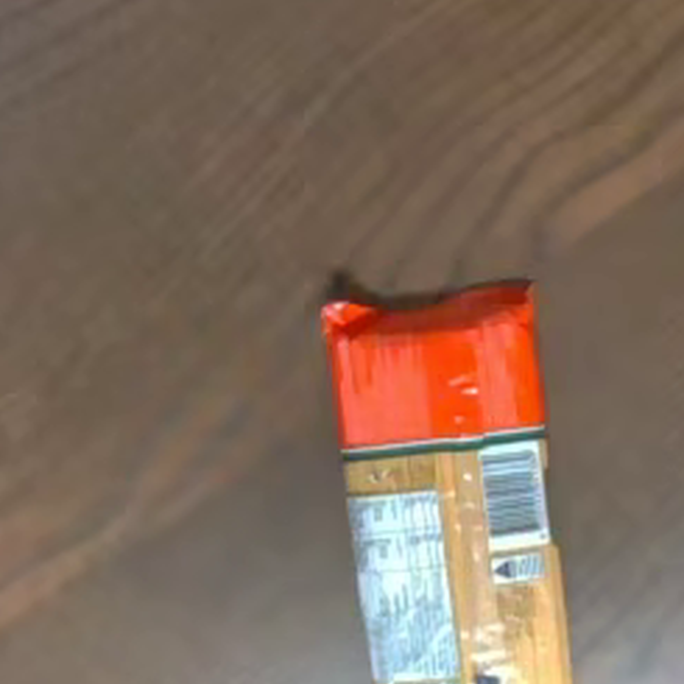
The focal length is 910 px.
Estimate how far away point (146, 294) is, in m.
0.42
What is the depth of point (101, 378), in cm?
41.9
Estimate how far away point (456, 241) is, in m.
0.41
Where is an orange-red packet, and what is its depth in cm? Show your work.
Location: (456, 615)
Endpoints: (368, 632), (565, 610)
Size in the image = √((565 - 368)² + (632 - 610)²) = 198 px
True size ≈ 8.6 cm
Depth = focal length × true size / size in the image = 910 × 8.6 / 198 = 39.5 cm
